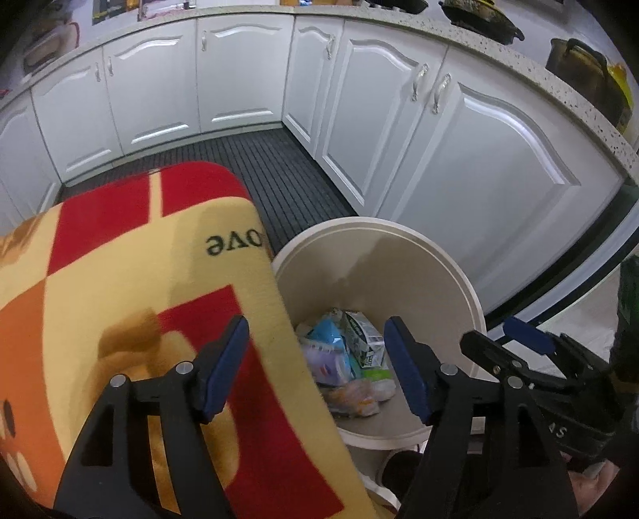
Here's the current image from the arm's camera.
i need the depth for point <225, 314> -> Around 14.2 cm.
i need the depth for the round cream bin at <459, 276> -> Around 28.0 cm.
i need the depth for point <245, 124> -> Around 118.0 cm.
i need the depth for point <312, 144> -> Around 102.4 cm.
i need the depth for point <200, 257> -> Around 16.1 cm.
